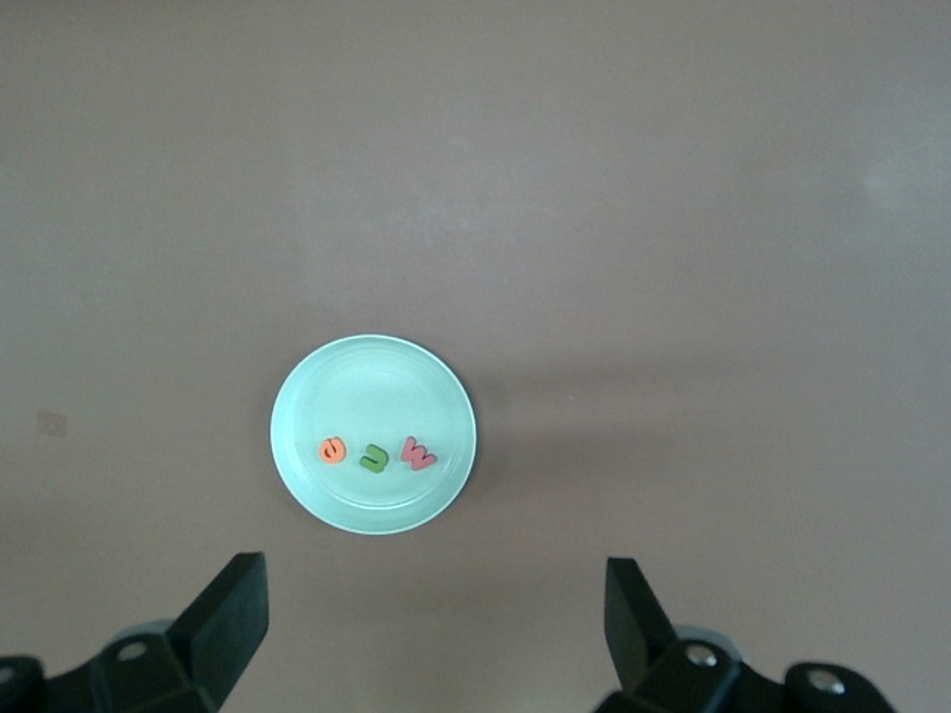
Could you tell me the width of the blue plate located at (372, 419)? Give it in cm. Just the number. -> 19.8
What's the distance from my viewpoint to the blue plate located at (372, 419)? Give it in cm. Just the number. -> 57.2
